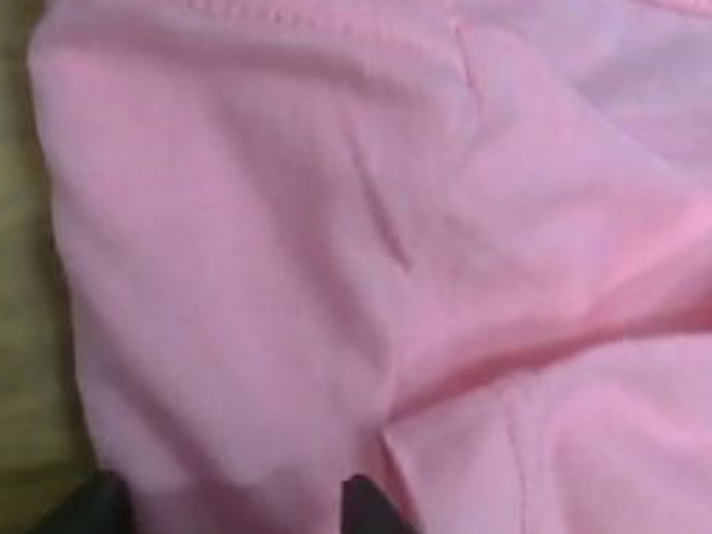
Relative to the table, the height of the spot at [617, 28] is 0 mm.
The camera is 151 mm above the table.
